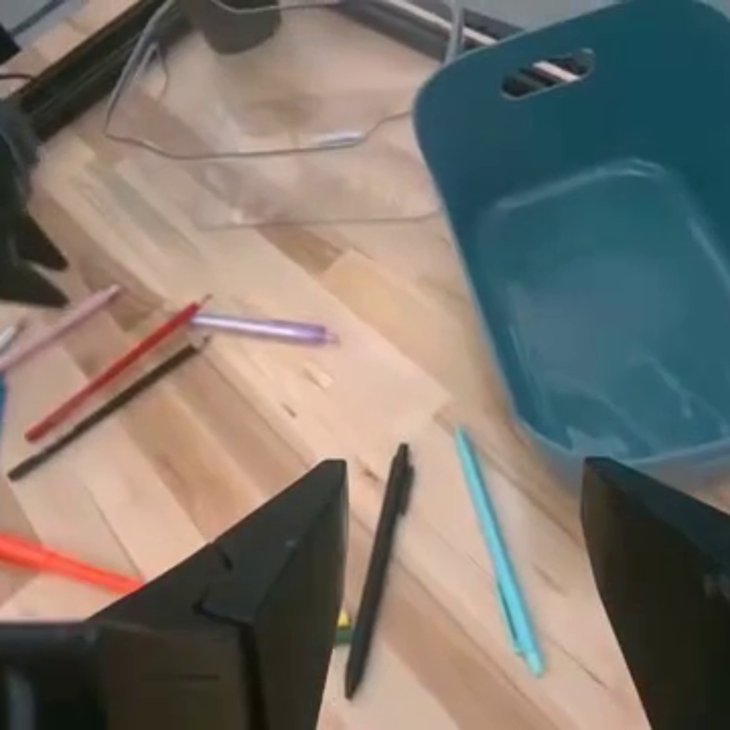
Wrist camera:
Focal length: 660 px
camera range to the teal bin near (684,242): 43 centimetres
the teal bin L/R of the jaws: Right
